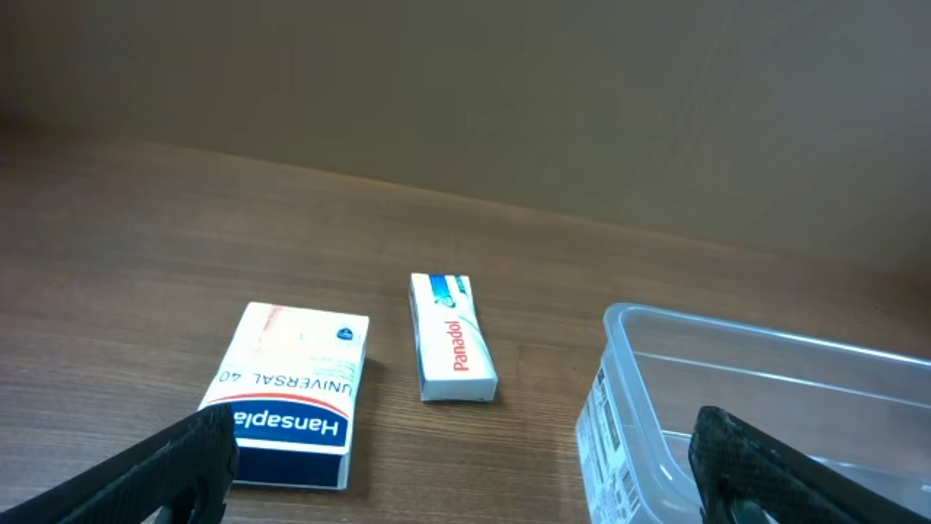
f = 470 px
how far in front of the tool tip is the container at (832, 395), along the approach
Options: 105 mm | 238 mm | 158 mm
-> 158 mm
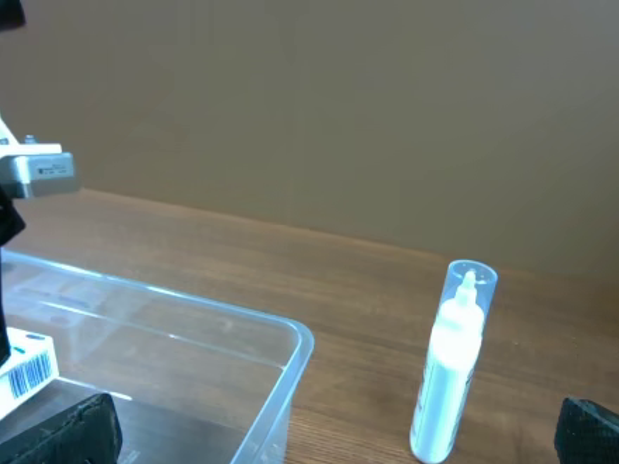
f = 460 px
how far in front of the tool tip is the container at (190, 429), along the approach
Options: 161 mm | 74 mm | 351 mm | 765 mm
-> 161 mm
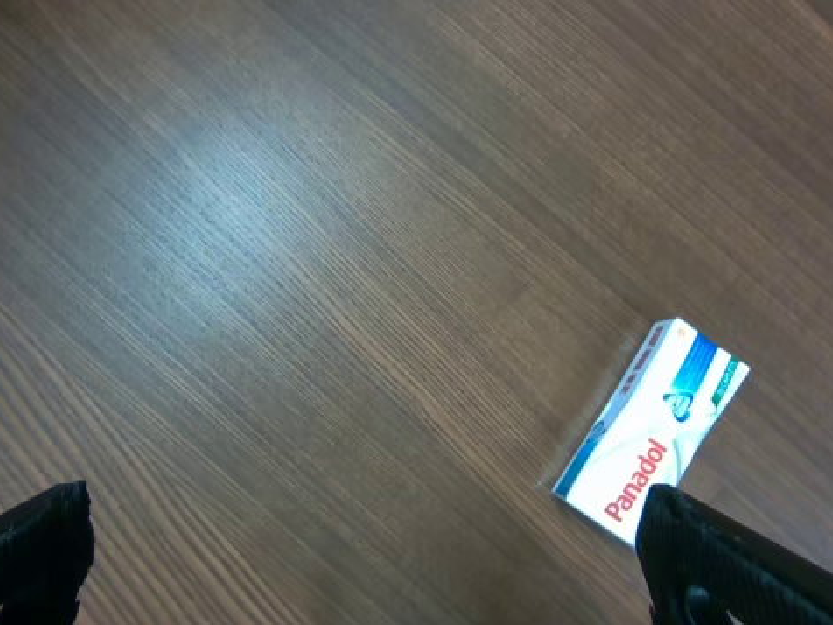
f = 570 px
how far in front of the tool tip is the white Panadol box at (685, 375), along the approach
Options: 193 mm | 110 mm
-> 193 mm
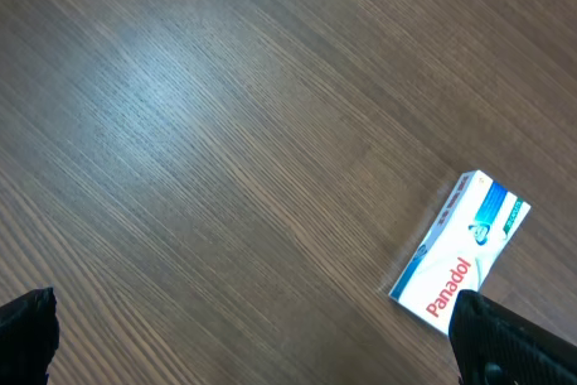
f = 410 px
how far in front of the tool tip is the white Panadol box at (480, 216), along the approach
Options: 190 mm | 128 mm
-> 190 mm
